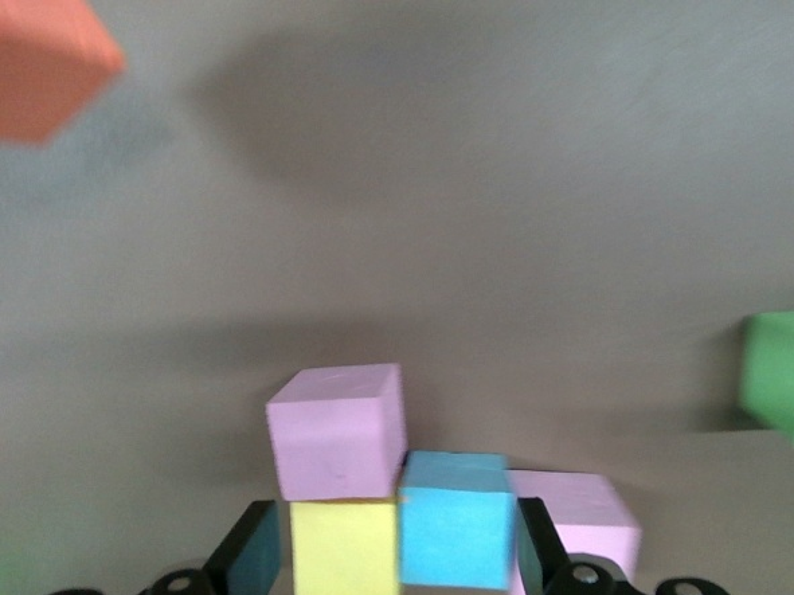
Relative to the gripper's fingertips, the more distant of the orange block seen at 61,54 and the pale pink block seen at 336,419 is the orange block.
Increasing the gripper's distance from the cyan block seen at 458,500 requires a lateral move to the left.
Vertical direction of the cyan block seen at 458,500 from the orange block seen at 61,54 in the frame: down
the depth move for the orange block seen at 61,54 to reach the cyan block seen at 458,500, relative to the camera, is farther
